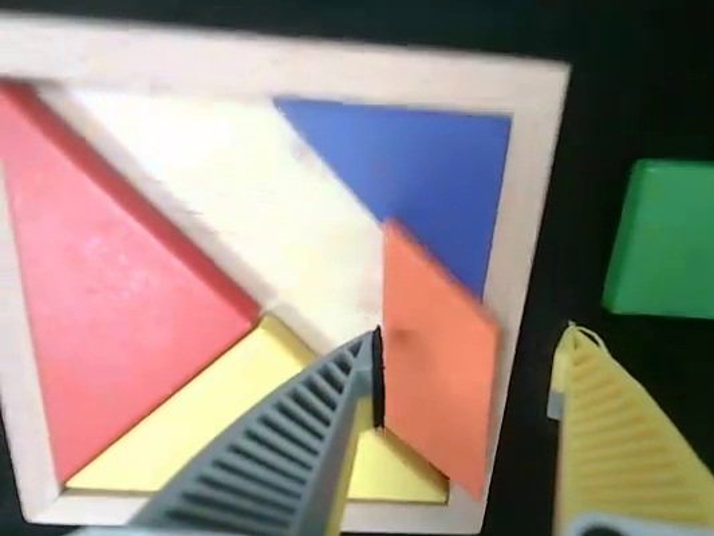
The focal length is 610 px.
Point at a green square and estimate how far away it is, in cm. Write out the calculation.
Location: (703, 225)
Endpoints: (697, 317), (708, 163)
Size in pixels = sqrt((708 - 697)**2 + (317 - 163)**2) = 154 px
Physical size ~ 3.5 cm
Depth = focal length * physical size / size in pixels = 610 * 3.5 / 154 = 13.9 cm
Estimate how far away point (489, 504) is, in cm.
16.7
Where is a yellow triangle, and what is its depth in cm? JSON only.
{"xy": [153, 452], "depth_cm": 15.1}
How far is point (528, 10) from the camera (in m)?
0.119
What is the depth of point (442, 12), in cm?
11.9
